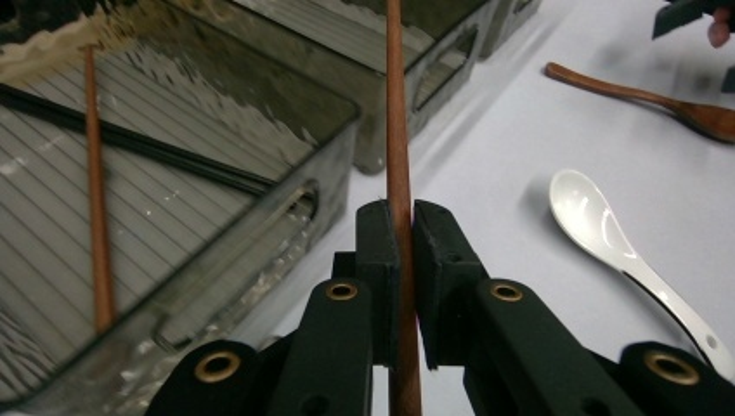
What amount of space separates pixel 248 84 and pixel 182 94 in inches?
3.44

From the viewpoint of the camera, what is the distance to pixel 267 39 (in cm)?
21.2

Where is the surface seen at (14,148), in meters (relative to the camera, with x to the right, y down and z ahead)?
(-0.215, -0.036, 0.228)

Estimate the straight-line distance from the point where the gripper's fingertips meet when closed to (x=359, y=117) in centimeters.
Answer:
7.4

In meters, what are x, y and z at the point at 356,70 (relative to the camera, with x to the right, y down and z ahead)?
(-0.006, -0.070, 0.191)

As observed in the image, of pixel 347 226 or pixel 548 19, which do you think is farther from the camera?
pixel 548 19

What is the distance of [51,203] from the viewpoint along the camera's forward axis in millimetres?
209

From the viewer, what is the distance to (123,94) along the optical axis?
0.866 feet

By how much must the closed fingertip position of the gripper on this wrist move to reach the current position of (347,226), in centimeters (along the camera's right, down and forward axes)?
(-2.1, 0.3, 11.0)

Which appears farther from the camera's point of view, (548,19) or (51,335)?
(548,19)

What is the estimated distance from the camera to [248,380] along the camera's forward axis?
5.4 cm

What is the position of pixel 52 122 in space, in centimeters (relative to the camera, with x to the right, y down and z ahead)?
(-20.3, -5.6, 24.1)

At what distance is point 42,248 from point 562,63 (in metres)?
0.42

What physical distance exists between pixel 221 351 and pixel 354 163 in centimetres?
19.2

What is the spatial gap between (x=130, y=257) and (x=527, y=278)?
0.713 feet

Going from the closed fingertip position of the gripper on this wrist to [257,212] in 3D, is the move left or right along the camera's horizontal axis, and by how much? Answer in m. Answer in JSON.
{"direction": "left", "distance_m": 0.049}

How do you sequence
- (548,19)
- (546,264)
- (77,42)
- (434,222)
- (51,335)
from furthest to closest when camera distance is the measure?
(548,19), (77,42), (546,264), (51,335), (434,222)

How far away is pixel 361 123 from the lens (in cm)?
21.7

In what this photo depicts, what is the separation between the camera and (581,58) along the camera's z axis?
1.180 feet

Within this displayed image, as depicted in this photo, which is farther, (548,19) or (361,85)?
(548,19)

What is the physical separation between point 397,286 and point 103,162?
230 mm

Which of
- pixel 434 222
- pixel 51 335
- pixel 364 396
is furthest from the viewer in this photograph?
pixel 51 335

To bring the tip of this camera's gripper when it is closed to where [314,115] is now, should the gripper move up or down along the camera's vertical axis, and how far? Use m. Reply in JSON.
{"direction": "up", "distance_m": 0.055}

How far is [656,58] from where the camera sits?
1.227 ft

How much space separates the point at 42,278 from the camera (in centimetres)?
18.4

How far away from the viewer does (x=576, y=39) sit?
0.38 meters

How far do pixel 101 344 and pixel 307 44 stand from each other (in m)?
0.16
